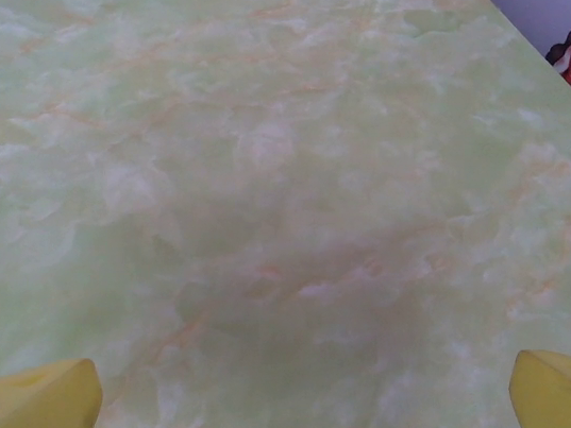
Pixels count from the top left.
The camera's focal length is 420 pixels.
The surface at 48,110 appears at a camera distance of 23.8 cm.
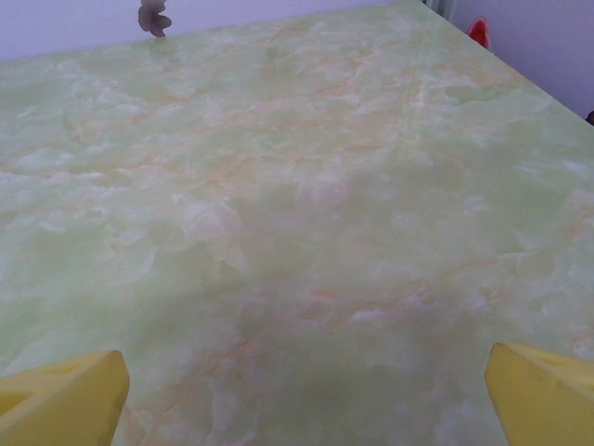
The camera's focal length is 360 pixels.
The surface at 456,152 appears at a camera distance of 24.4 cm.
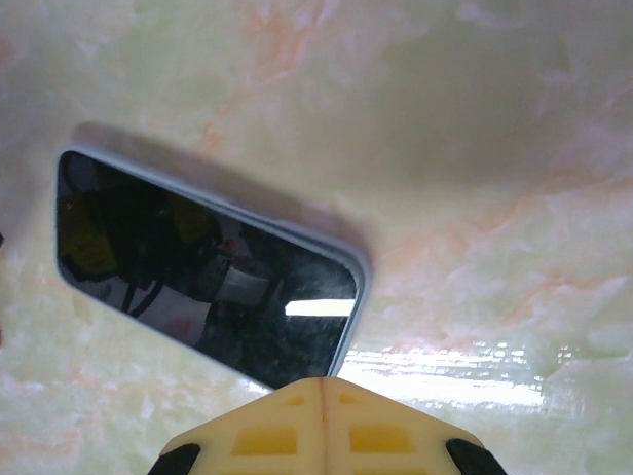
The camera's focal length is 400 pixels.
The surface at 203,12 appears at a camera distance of 15.9 cm.
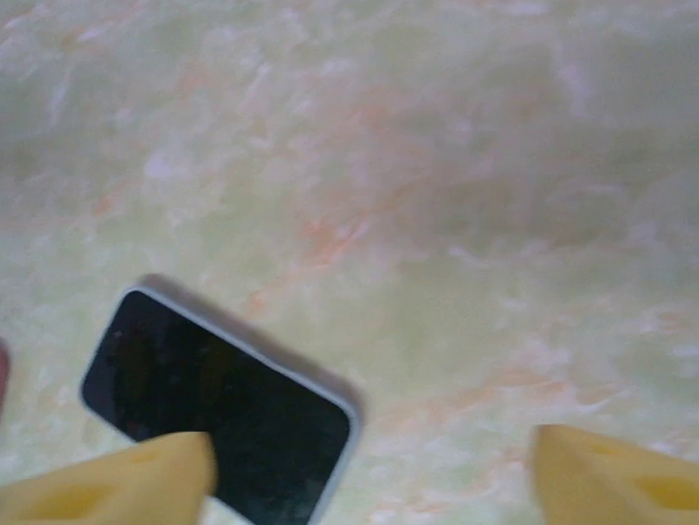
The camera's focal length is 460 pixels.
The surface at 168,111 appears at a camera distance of 28.3 cm.
